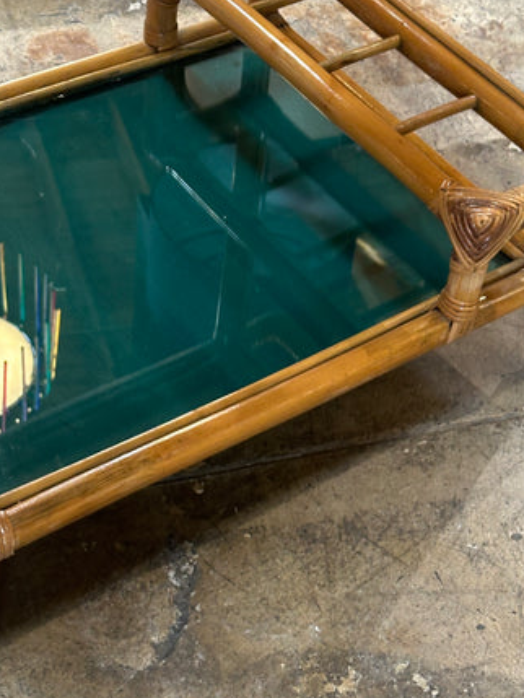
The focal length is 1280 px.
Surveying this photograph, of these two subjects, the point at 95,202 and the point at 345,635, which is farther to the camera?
the point at 95,202

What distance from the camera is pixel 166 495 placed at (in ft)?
4.90

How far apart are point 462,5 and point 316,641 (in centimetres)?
135

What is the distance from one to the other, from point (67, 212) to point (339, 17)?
32.3 inches

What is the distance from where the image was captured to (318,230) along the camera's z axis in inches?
65.4

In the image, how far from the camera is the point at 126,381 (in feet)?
4.68

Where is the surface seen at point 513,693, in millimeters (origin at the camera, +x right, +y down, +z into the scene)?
(264, 363, 1337)

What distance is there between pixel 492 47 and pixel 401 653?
1.22m

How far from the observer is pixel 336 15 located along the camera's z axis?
2224mm

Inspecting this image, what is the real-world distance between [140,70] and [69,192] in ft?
0.85

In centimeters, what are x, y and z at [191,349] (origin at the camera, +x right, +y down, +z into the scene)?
(-8, 0, 148)

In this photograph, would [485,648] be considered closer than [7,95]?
Yes

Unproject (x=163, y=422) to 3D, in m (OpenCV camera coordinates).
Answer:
(-0.11, 0.08, 1.39)

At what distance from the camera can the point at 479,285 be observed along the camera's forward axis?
143 cm

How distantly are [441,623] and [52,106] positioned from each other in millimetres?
865

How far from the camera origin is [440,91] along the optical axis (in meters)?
2.10

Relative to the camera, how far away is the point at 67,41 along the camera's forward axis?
212cm

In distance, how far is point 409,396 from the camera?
64.2 inches

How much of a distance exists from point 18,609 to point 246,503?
285 mm

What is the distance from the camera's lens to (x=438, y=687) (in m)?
1.34

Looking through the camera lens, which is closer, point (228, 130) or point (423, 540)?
point (423, 540)
